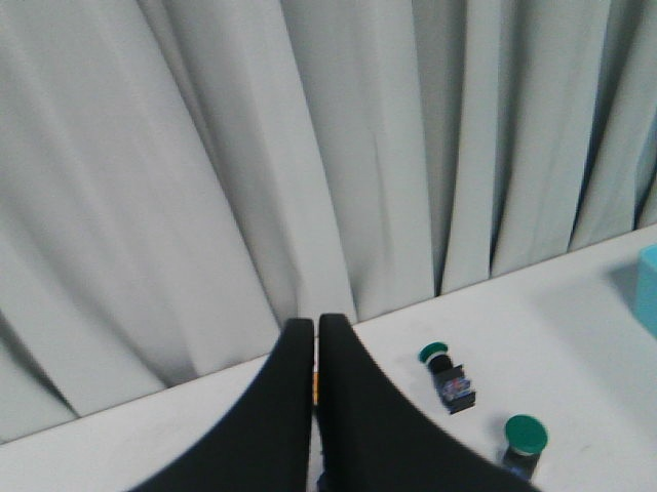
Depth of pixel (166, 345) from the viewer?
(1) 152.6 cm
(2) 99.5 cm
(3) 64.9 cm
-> (3) 64.9 cm
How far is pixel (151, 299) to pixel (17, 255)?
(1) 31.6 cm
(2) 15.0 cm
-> (2) 15.0 cm
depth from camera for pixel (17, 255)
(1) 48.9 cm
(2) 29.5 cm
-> (1) 48.9 cm
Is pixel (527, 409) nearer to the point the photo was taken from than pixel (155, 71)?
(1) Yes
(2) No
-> (2) No
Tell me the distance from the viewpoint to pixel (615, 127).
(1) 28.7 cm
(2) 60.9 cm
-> (2) 60.9 cm
